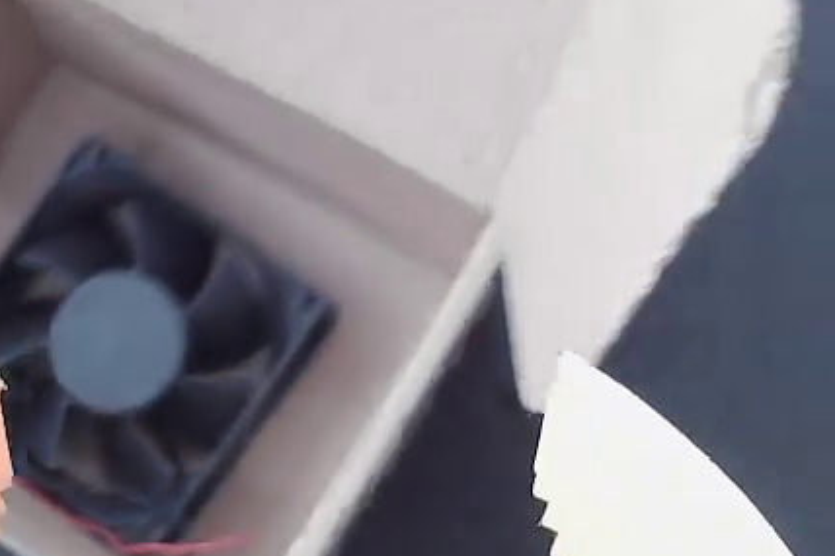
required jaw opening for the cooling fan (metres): 0.091
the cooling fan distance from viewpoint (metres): 0.307
